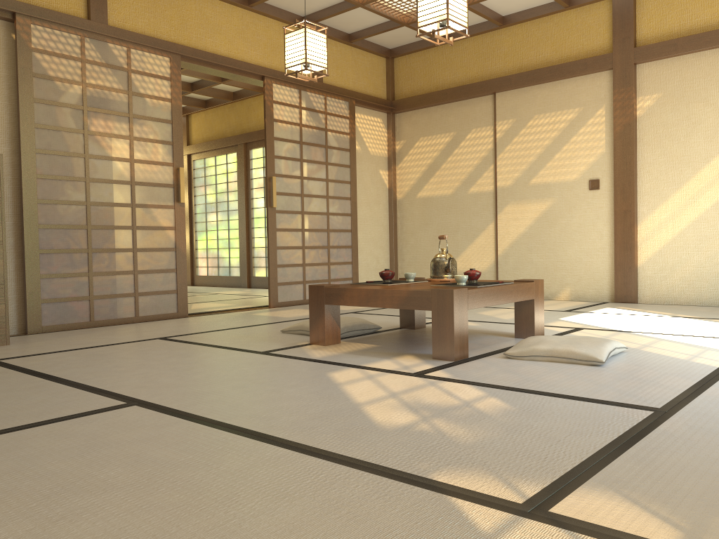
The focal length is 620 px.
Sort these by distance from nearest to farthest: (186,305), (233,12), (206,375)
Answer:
(206,375) < (186,305) < (233,12)

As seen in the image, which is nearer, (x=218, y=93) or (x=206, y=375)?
(x=206, y=375)

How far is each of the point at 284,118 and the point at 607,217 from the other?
3324 mm

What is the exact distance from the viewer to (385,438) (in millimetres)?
1811

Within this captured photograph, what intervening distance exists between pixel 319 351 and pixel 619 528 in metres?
2.30

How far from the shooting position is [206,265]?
10395 millimetres

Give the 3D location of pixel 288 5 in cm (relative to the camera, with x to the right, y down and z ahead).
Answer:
(-70, -262, 619)

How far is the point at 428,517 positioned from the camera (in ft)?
4.17

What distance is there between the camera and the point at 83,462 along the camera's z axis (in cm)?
165

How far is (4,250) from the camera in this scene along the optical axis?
387cm

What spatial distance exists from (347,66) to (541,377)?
535 centimetres

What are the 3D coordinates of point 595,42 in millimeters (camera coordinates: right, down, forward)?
(2287, -2199, 6028)

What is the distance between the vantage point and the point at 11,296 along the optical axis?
4444 mm

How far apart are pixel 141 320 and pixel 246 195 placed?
15.6ft

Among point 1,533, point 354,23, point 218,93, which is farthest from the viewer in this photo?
point 218,93

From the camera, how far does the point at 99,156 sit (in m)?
4.81

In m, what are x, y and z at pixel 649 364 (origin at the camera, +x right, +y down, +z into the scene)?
(1.32, 0.43, 2.84)

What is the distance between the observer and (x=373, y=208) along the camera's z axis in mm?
7462

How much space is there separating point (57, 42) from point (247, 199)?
5.06m

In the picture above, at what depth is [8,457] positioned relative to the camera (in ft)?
5.59

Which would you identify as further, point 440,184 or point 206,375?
point 440,184

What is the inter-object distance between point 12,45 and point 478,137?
455cm

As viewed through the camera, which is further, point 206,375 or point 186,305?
point 186,305
